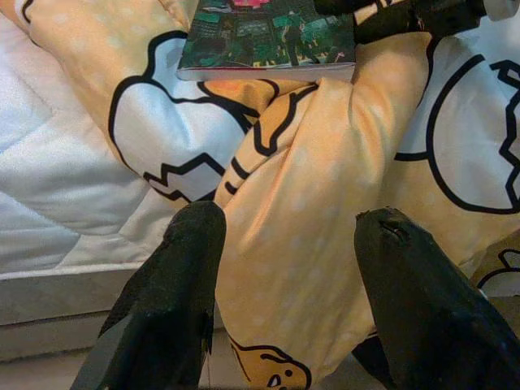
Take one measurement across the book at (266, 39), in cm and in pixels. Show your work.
Physical size ≈ 13.5 cm
Edges: (187, 39), (354, 40)
Size in the image = √((354 − 187)² + (40 − 39)²) = 167 px
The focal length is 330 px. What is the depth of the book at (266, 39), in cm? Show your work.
Distance from the camera = focal length × physical size ÷ size in the image = 330 × 13.5 ÷ 167 = 26.7 cm
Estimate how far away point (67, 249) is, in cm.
31.1
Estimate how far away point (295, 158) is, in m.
0.215
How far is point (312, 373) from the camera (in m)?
0.334
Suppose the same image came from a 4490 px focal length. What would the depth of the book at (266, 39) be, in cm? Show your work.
Distance from the camera = focal length × physical size ÷ size in the image = 4490 × 13.5 ÷ 167 = 363.0 cm
